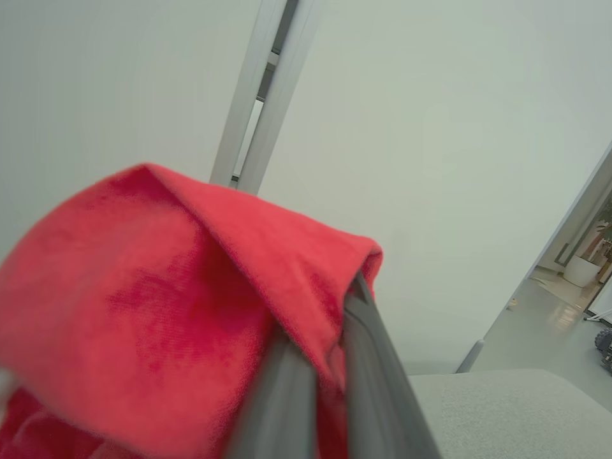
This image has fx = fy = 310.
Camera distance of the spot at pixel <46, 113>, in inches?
16.2
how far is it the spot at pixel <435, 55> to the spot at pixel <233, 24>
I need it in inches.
14.1
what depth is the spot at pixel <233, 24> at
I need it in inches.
17.3
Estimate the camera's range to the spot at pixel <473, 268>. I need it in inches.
35.0
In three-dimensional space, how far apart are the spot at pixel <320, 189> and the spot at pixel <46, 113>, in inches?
16.7
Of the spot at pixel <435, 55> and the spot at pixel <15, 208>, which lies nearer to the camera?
spot at pixel <15, 208>
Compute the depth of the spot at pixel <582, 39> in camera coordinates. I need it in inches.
25.5
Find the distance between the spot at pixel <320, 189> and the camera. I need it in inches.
23.7
